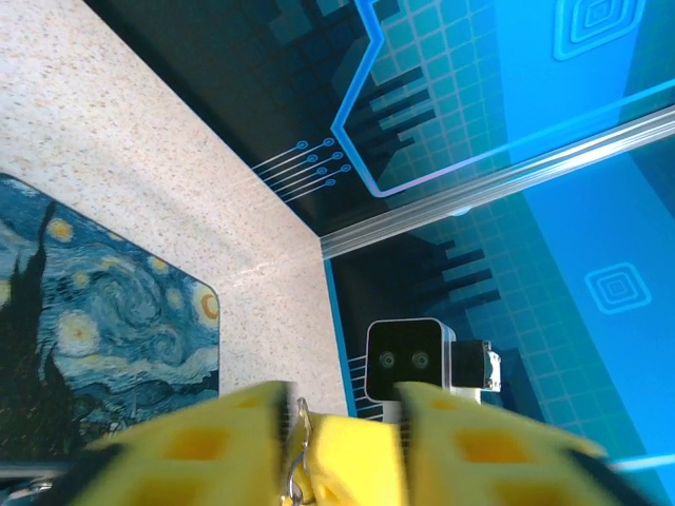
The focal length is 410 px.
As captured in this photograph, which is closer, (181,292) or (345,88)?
(181,292)

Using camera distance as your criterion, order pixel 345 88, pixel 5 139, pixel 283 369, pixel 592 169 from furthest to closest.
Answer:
1. pixel 592 169
2. pixel 345 88
3. pixel 283 369
4. pixel 5 139

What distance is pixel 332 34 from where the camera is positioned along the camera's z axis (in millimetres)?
513

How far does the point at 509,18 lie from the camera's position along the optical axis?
1.748 ft

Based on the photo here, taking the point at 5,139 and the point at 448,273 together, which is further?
the point at 448,273

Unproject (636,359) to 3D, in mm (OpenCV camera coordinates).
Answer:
(451, 162, 612)

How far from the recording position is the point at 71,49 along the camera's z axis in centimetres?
37.1

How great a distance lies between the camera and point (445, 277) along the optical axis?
790 mm

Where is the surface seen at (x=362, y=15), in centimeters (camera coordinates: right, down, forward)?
(3.0, -29.0, 49.8)

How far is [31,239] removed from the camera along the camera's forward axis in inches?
7.72

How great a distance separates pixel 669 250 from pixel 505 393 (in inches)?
13.75

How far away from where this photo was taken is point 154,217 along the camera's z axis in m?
0.40

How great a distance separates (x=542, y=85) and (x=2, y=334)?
2.365 ft

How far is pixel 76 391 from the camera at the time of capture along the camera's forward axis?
193 millimetres

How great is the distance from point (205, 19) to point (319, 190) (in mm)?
356

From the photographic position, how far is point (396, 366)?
0.675 ft

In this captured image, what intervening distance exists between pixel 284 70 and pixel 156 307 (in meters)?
0.40
